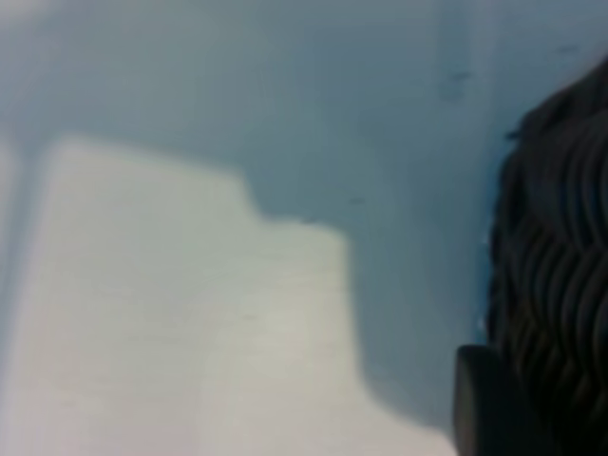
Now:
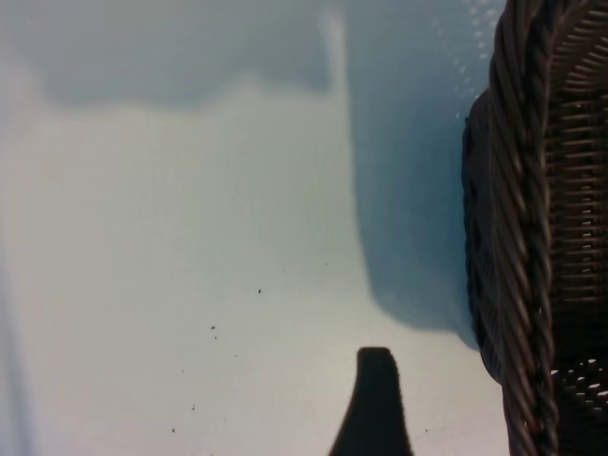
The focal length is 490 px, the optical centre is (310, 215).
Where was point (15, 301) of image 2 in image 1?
out of view
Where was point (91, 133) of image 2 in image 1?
out of view
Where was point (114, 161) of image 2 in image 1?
out of view
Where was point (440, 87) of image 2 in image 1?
out of view
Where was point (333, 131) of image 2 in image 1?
out of view
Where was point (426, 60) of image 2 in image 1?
out of view
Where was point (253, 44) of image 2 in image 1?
out of view
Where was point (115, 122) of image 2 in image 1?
out of view
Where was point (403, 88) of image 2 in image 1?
out of view
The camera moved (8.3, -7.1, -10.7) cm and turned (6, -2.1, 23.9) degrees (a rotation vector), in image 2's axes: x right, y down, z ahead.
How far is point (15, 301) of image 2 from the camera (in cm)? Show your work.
Match in image 1: out of view, so can't triangulate
Depth by eye ≈ 26.9 cm
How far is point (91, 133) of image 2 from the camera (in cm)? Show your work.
Match in image 1: out of view, so can't triangulate
Depth by eye ≈ 26.4 cm
